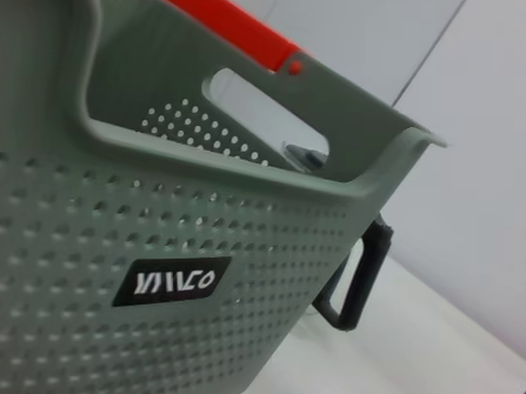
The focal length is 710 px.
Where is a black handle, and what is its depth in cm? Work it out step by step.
Position in the image: (377, 238)
Opposite edges: (328, 322), (392, 233)
Span in the image = sqrt((392 - 328)^2 + (322 - 233)^2) = 110 px
Real span: about 8.6 cm
Distance = focal length * real span / span in the image = 710 * 8.6 / 110 = 55.5 cm
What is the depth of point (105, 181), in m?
0.211
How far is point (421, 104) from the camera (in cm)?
92.2
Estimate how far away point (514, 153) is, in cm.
86.1
